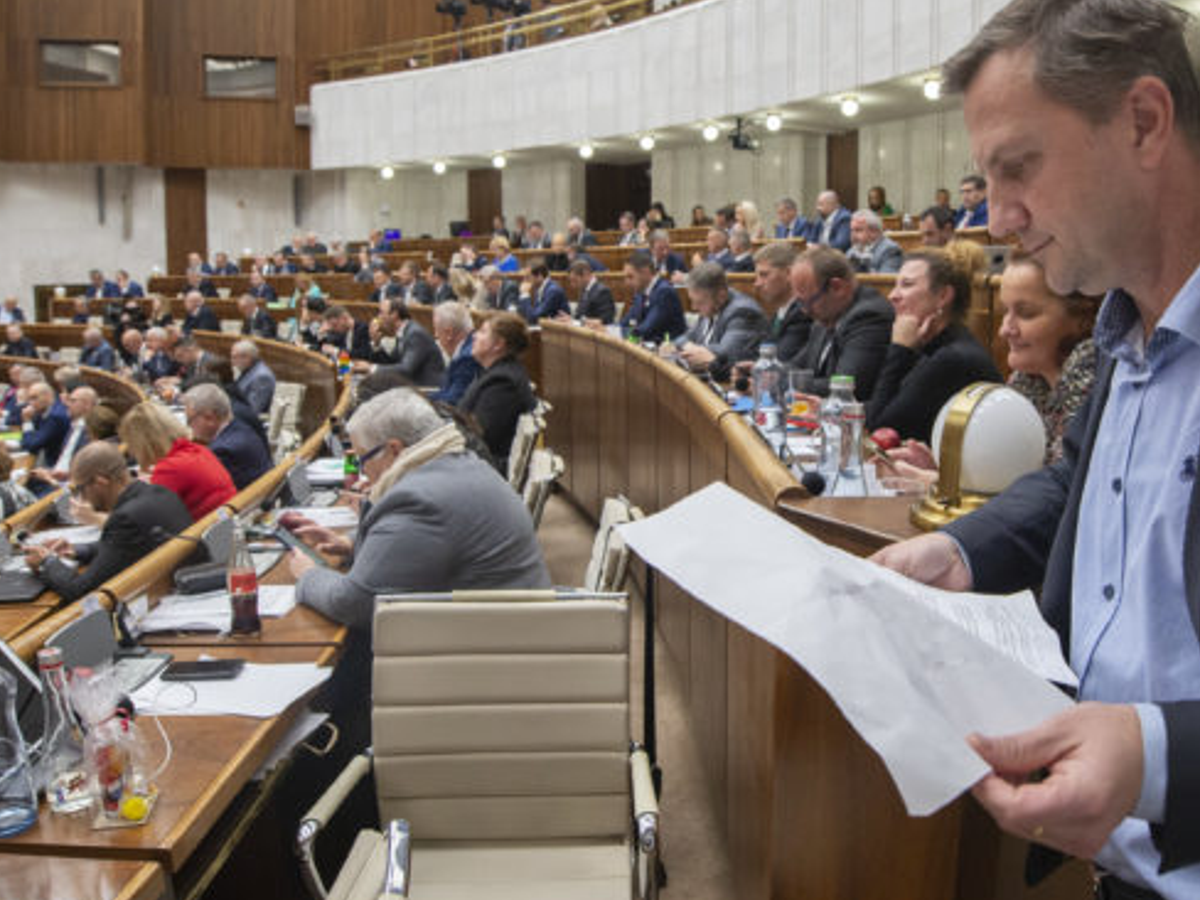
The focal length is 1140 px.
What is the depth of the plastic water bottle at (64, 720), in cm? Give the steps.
Opposite edges: (56, 646), (66, 815)
Real size ≈ 34.0 cm
Size in the image = sqrt((66 - 56)^2 + (815 - 646)^2) = 169 px
Depth = focal length * real size / size in the image = 1140 * 34.0 / 169 = 229.3 cm
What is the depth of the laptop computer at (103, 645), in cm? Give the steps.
Opposite edges: (65, 624), (146, 684)
Real size ≈ 24.7 cm
Size in the image = sqrt((146 - 65)^2 + (684 - 624)^2) = 101 px
Depth = focal length * real size / size in the image = 1140 * 24.7 / 101 = 278.8 cm
